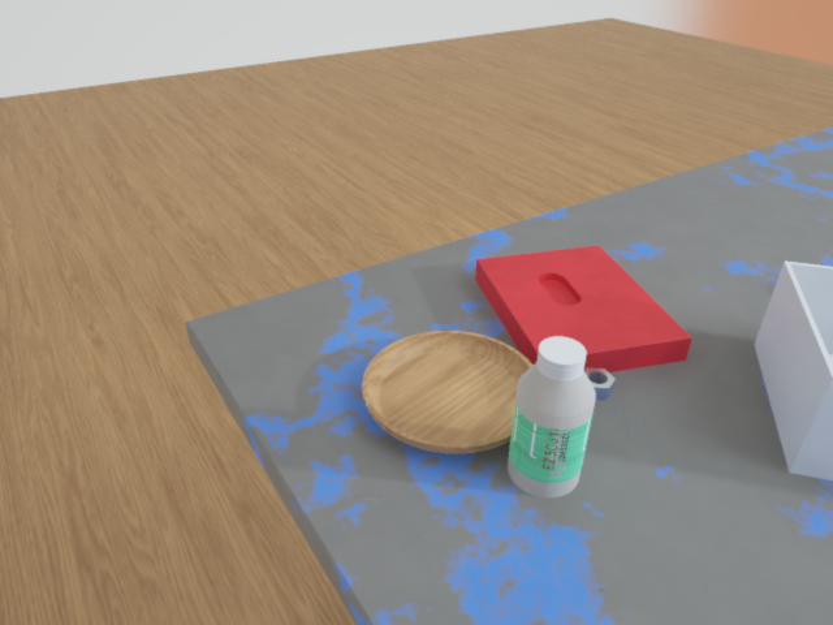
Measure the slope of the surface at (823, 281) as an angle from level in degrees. 90
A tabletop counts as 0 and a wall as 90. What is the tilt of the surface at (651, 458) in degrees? 0
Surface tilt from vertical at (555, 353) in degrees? 89
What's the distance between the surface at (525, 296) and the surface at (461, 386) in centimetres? 13
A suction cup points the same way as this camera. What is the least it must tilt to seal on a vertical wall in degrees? 34
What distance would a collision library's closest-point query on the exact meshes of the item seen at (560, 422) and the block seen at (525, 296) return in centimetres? 7
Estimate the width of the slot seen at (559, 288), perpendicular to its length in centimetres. 3
